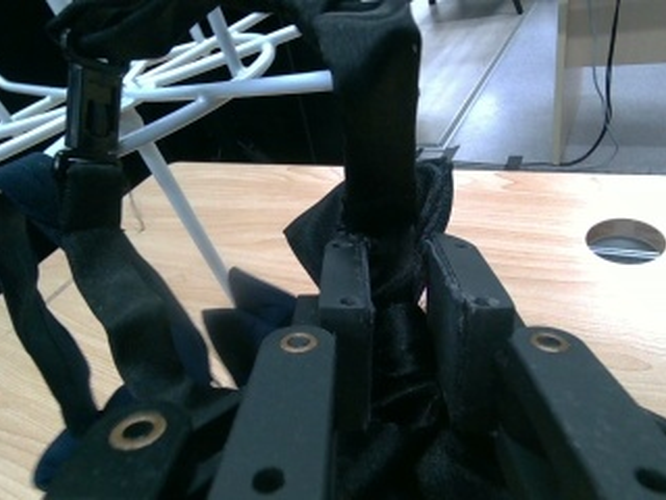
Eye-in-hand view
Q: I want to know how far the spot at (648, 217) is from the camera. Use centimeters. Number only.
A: 31.4
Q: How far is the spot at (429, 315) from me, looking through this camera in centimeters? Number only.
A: 9.2
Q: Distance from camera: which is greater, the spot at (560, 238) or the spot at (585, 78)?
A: spot at (585, 78)
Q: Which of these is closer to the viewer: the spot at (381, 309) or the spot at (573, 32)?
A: spot at (381, 309)
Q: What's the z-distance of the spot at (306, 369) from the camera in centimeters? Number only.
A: 6.5
